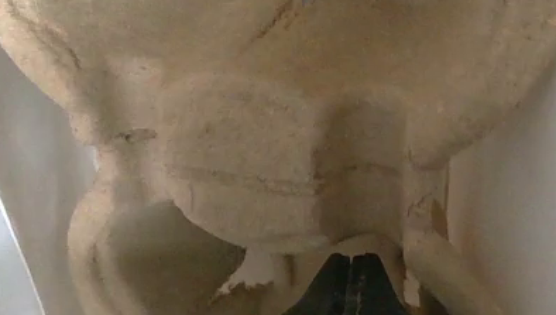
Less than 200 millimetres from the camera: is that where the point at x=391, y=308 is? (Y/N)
Y

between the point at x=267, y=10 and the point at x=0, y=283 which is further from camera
The point at x=0, y=283

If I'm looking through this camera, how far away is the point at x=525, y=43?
123 millimetres

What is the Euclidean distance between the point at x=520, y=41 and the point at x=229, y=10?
64 millimetres

